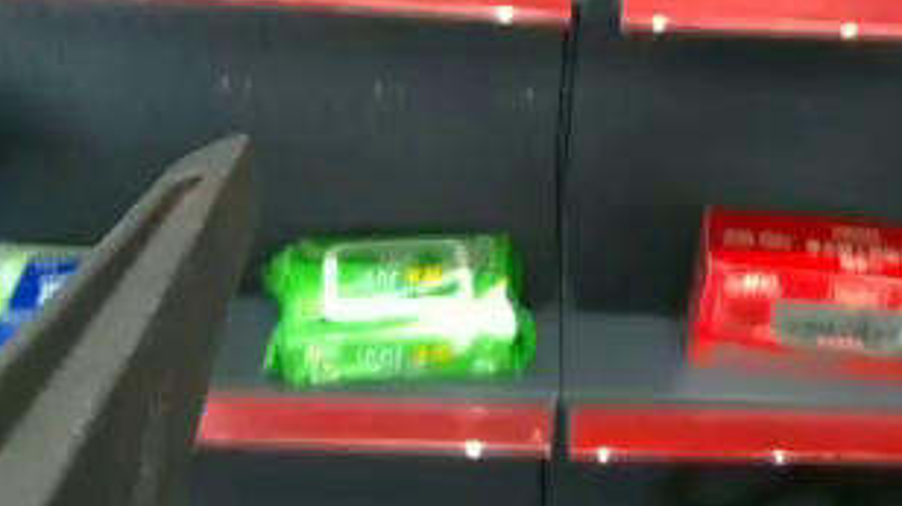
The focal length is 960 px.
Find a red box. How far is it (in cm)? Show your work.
Location: (874, 299)
Edge pixels: (847, 374), (861, 222)
Size in pixels = √((861 − 847)² + (374 − 222)²) = 153 px
Actual size ≈ 12.5 cm
Distance = focal length × actual size / size in pixels = 960 × 12.5 / 153 = 78.4 cm
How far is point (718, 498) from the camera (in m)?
1.041
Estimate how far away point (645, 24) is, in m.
0.482
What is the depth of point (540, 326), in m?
0.771
